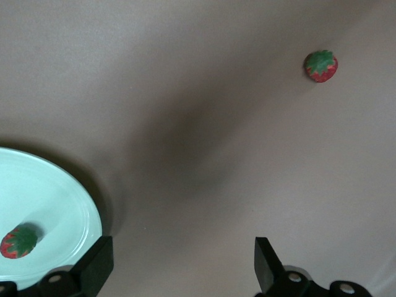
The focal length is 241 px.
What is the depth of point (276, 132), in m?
0.30
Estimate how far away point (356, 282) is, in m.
0.45
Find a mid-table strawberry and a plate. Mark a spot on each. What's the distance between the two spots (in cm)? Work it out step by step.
Mid-table strawberry: pixel (320, 65), depth ~ 26.3 cm
Plate: pixel (62, 197), depth ~ 26.0 cm
Difference across the image ~ 31.9 cm
Depth difference = 26.3 - 26.0 = 0.3 cm
Distance = sqrt(difference across the image**2 + depth difference**2) = sqrt(31.9**2 + 0.3**2) = 31.9 cm
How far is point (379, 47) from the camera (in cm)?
29.5
